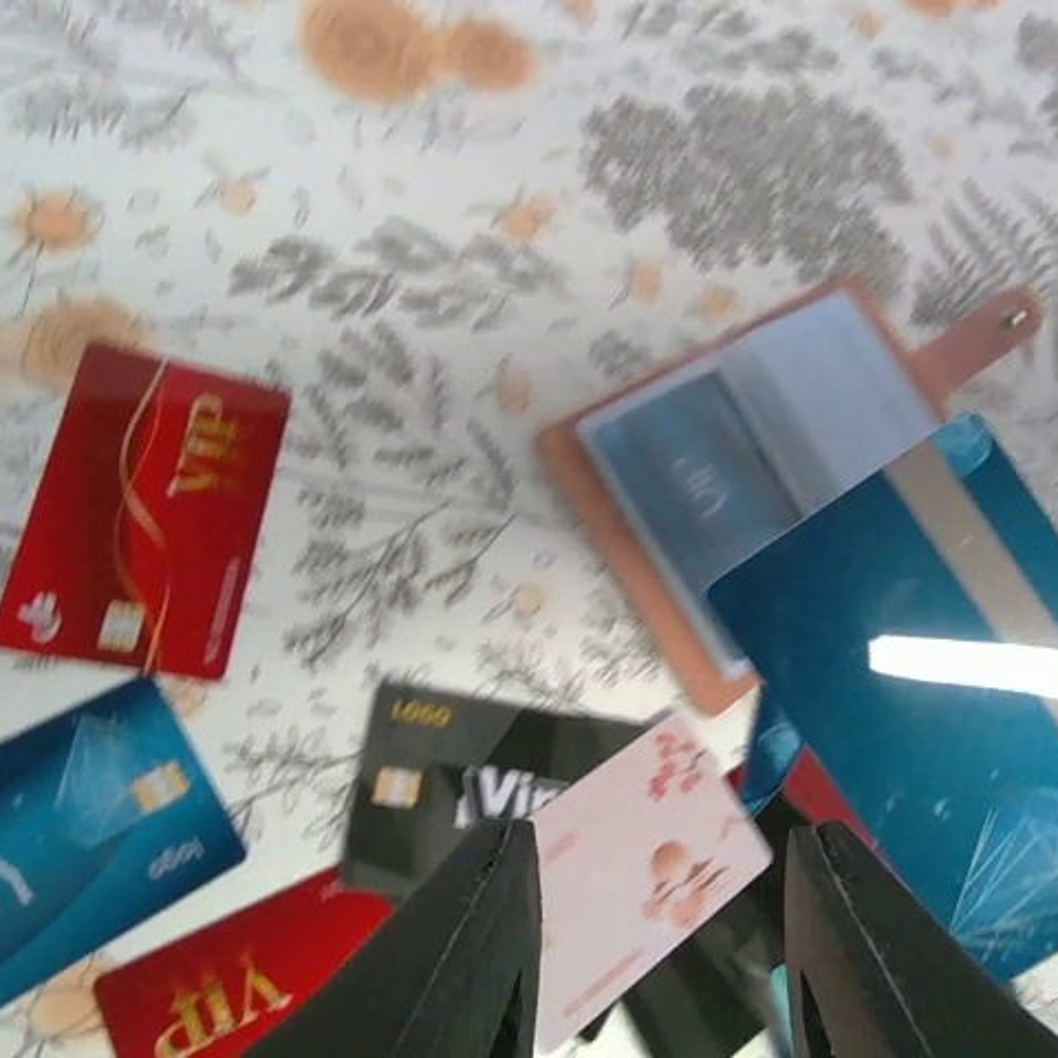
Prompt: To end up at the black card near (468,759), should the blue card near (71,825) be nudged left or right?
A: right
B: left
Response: A

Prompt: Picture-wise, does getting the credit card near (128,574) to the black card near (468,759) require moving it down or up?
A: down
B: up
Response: A

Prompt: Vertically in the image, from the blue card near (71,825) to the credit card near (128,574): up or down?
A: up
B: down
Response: A

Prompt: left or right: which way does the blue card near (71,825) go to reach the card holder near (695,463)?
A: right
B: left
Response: A

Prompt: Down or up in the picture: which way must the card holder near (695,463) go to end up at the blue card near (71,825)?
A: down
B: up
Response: A

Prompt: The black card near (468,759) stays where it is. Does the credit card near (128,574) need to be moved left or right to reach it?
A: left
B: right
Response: B

